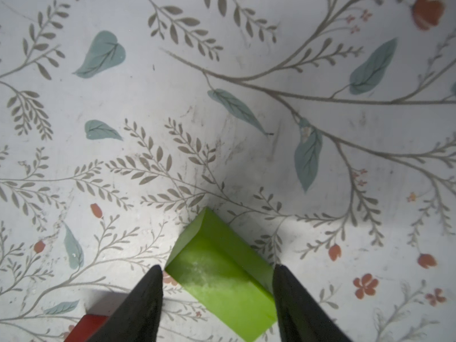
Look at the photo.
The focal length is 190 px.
[request] How big is the gap between the gripper tips and the green block @ x=222, y=278 (metres)?
[reply] about 0.003 m
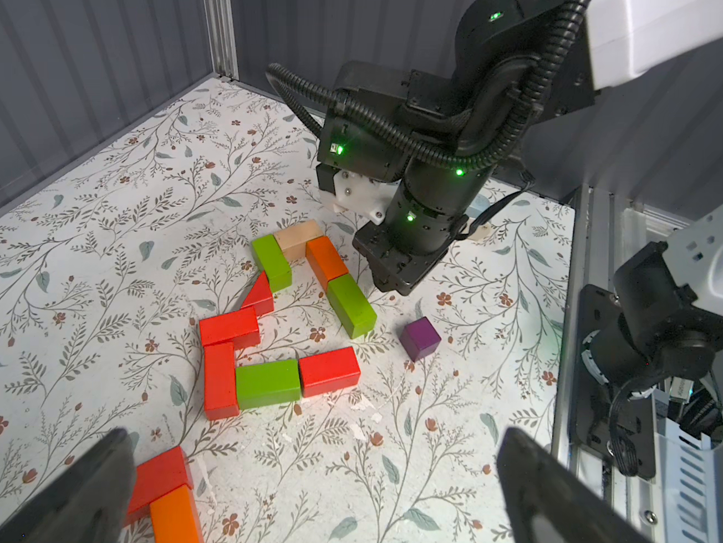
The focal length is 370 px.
[request] How big is the gap between the gripper tips and the orange brick @ x=325, y=259 (metres)?
[reply] about 0.361 m
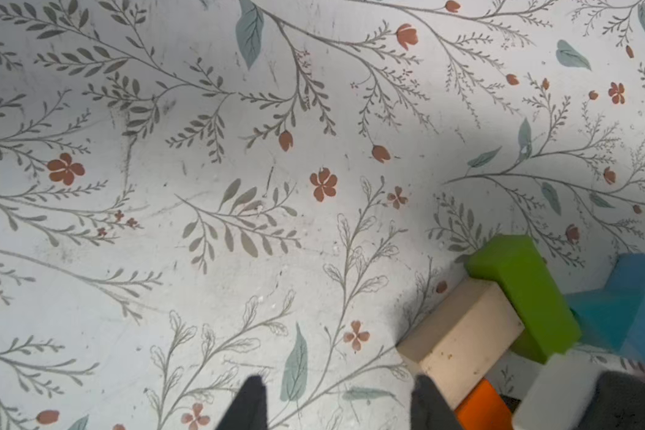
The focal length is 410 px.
[request] How big is the gap between the gripper tips and the tan block (metres)?
[reply] about 0.133 m
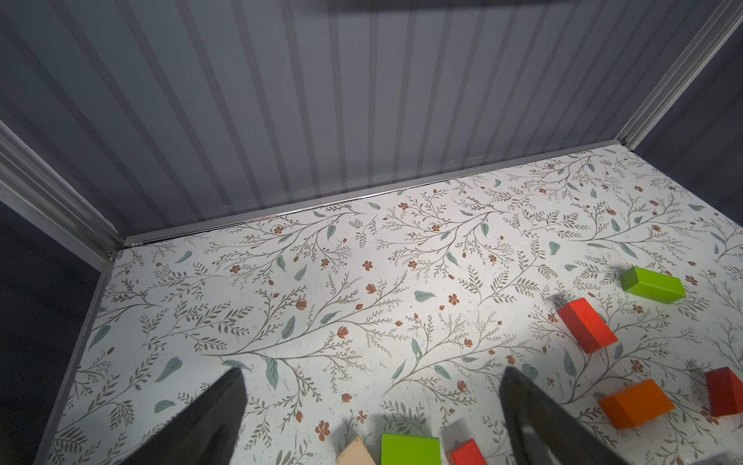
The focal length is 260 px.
[request] How big is the gap between the gripper tips and the red brick (metres)?
[reply] about 0.385 m
